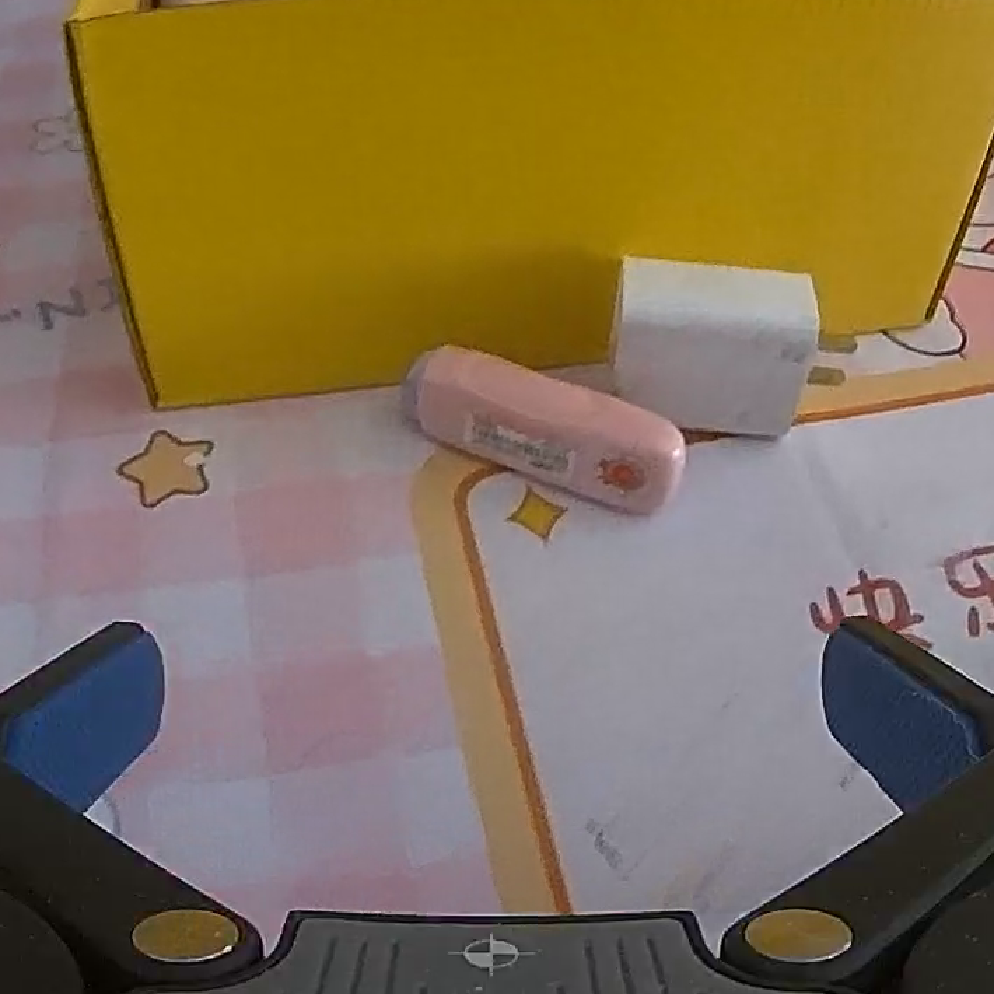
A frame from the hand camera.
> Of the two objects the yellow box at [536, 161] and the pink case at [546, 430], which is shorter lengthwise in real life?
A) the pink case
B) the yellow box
A) the pink case
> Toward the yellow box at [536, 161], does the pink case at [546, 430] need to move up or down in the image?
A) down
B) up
B) up
